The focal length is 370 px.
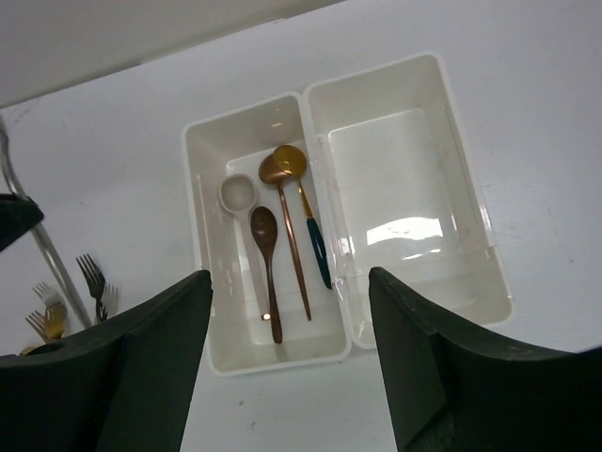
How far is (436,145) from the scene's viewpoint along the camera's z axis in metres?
0.42

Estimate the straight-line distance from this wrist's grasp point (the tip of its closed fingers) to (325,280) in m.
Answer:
0.28

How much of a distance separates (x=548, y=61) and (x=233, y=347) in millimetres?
484

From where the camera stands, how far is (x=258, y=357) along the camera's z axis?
0.40 meters

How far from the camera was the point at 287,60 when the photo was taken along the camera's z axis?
0.50 m

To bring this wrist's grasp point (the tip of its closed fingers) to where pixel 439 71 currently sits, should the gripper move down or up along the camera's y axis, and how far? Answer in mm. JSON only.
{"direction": "up", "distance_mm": 171}

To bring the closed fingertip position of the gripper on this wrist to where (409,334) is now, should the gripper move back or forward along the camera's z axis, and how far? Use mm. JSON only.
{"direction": "back", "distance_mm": 57}

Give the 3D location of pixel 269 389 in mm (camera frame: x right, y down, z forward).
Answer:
(-39, 187, 432)

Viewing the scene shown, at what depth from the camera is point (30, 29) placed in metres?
0.47

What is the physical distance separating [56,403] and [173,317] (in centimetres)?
4.8

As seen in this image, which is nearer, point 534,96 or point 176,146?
point 534,96

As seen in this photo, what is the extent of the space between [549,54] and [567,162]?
13.2 cm

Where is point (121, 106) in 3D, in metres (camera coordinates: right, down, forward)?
(-0.268, -0.180, 0.546)

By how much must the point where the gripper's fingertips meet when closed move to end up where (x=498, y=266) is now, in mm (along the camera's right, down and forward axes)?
(174, 14, 170)

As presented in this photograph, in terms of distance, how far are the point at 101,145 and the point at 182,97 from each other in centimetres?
14.1

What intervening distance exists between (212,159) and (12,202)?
26.1 centimetres

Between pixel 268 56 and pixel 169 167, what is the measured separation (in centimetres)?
20.4

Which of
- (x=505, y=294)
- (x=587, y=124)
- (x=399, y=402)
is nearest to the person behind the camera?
(x=399, y=402)

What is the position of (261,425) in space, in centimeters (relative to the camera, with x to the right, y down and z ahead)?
(-4.8, 22.7, 42.8)

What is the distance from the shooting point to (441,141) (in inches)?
15.79

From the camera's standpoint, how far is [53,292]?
1.700ft

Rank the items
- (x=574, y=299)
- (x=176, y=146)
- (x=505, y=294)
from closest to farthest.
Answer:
(x=505, y=294) → (x=574, y=299) → (x=176, y=146)

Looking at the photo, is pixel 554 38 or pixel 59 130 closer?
pixel 554 38

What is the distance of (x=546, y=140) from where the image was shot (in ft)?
1.35

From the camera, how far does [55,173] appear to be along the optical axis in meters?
0.55

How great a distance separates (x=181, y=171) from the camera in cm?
50.5
